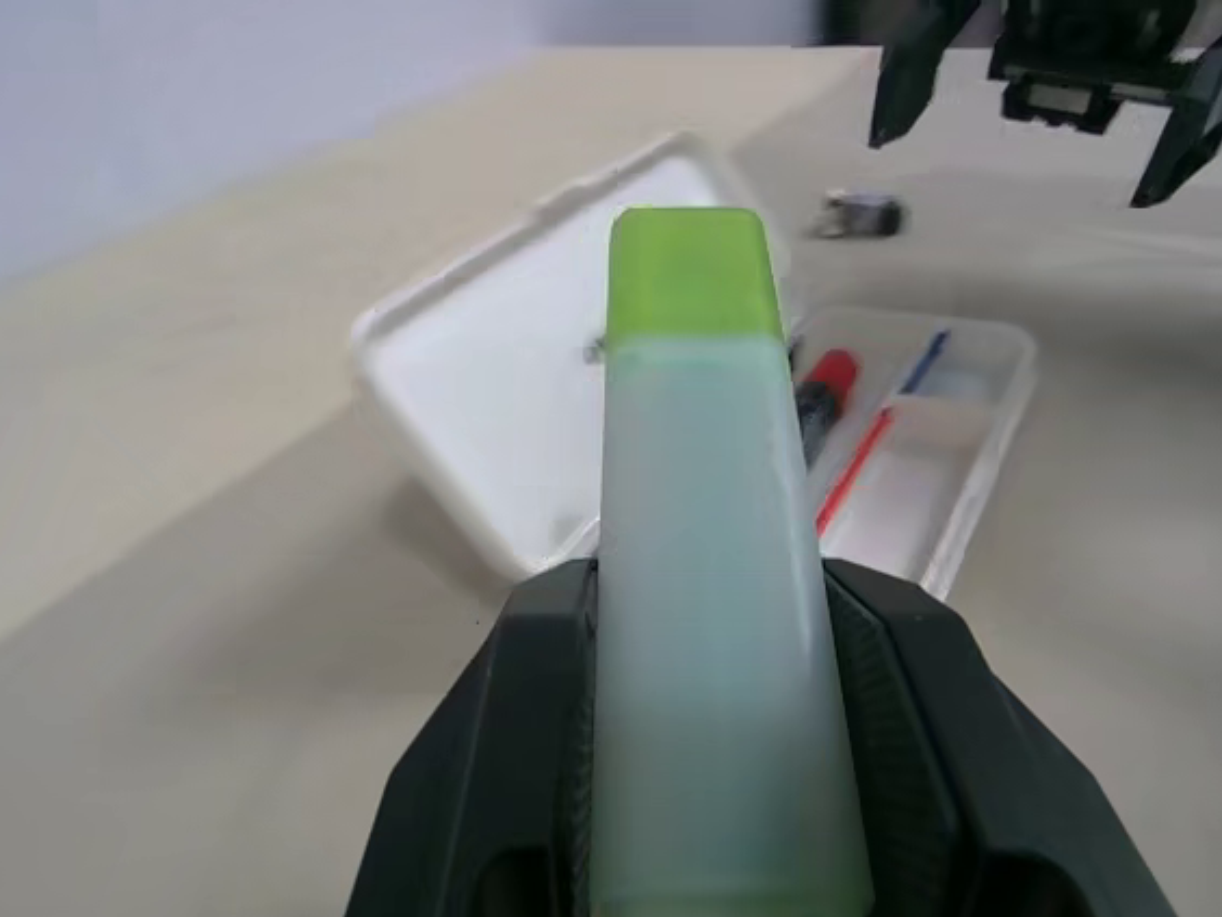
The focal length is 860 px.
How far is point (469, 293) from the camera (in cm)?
24.2
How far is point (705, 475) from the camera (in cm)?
9.6
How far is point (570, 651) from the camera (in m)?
0.072
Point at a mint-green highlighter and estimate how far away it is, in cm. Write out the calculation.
Location: (705, 631)
Endpoints: (599, 602), (826, 602)
Span in pixels = 826 − 599 = 227 px
Actual span ≈ 2.3 cm
Depth = focal length × actual span / span in pixels = 860 × 2.3 / 227 = 8.7 cm
